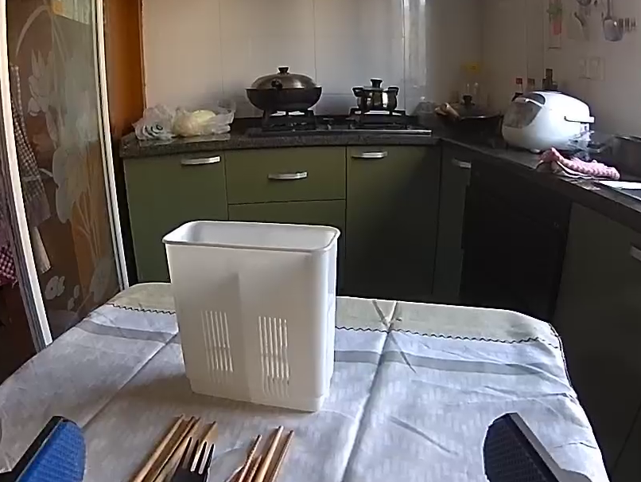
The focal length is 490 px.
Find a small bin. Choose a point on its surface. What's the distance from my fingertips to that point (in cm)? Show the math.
Where the fingertips would meet: pixel (281, 424), depth ~ 12.9 cm
Small bin: pixel (252, 285), depth ~ 39.2 cm
Forward = object depth - fingertip depth = 39.2 - 12.9 = 26.3 cm
Right of the fingertips ~ -2.1 cm
Down from the fingertips ~ -3.9 cm
Straight-line distance = sqrt(forward**2 + right**2 + down**2) = sqrt(26.3**2 + (-2.1)**2 + (-3.9)**2) = 26.7 cm
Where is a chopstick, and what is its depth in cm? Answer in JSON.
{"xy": [182, 425], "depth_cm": 41.9}
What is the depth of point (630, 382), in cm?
82.9
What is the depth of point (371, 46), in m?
2.152
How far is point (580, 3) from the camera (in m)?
1.414
